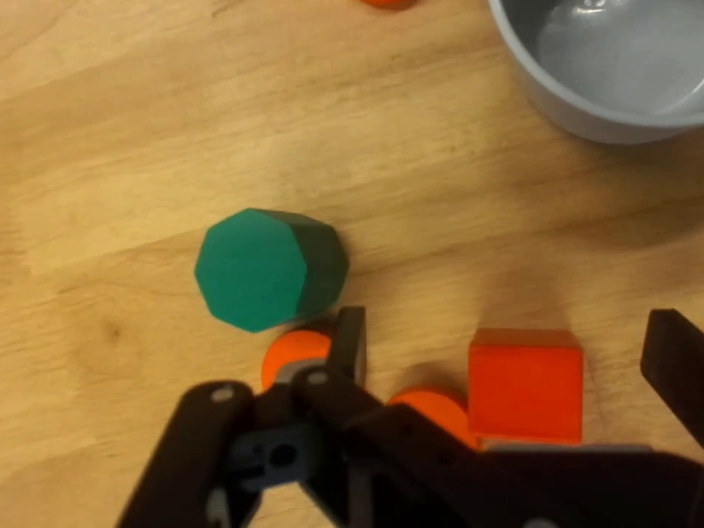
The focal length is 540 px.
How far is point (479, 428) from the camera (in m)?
0.16
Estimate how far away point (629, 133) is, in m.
0.14
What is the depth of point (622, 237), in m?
0.18
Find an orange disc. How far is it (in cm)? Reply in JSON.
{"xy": [299, 345], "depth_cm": 19.4}
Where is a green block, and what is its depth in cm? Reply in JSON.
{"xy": [273, 265], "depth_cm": 16.5}
